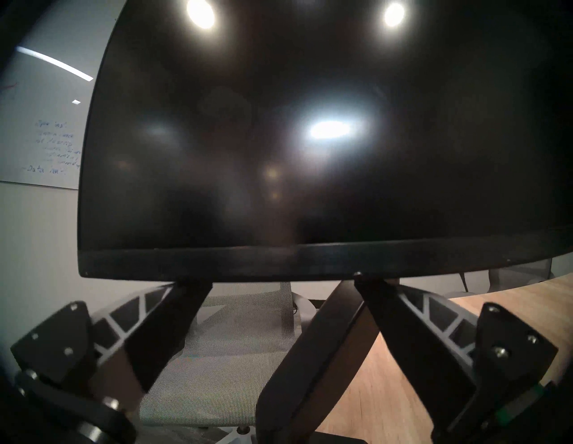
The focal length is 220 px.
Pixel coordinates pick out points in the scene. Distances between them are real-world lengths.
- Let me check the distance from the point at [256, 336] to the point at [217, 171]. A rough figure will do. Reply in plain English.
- Estimated: 957 millimetres.
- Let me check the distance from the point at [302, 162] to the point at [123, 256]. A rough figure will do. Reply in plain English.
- Estimated: 87 millimetres.
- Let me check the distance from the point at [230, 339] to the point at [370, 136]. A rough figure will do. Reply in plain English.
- Estimated: 980 millimetres.
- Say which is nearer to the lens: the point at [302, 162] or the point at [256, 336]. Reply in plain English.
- The nearer one is the point at [302, 162].
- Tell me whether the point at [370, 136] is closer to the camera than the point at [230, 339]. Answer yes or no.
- Yes
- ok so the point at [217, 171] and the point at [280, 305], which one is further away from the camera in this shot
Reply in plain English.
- The point at [280, 305] sits farther back.
